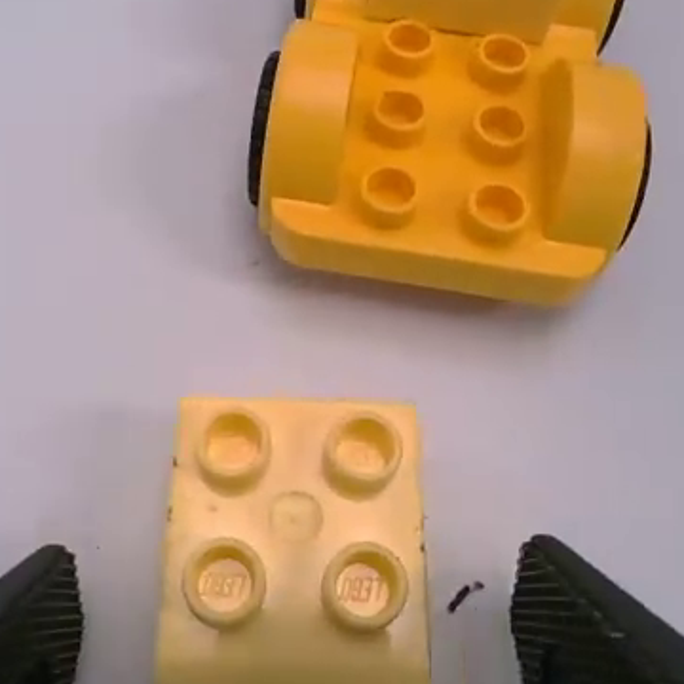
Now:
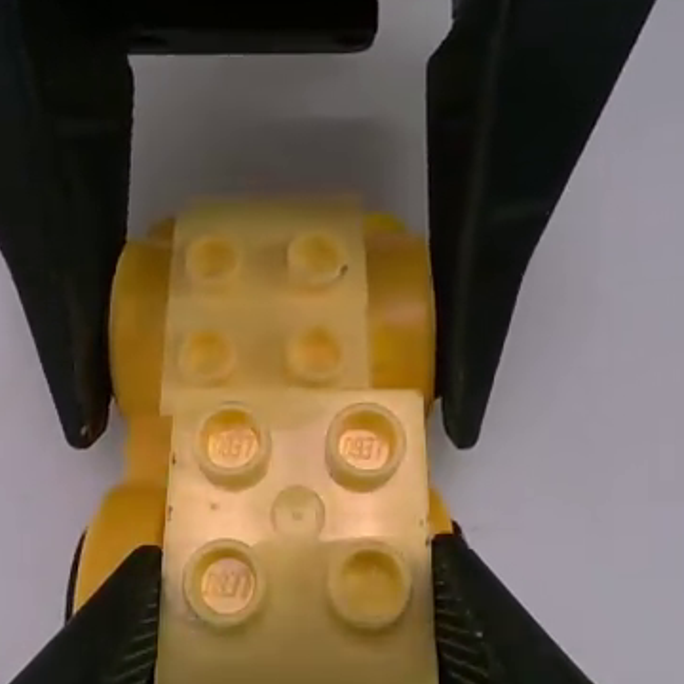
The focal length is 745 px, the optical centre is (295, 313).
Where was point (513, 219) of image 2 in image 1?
moved
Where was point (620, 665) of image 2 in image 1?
out of view
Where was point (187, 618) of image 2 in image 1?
moved
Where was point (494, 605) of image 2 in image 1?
on the gripper
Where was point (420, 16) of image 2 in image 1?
out of view
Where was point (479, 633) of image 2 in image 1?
on the gripper
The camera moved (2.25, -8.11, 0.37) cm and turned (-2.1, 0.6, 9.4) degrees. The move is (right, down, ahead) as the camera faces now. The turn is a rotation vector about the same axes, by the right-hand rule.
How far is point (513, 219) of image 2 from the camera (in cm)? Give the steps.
Match in image 1: it moved, so can't triangulate
Depth ≈ 10.8 cm
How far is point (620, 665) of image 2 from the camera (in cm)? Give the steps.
Match in image 1: out of view, so can't triangulate
Depth ≈ 12.9 cm
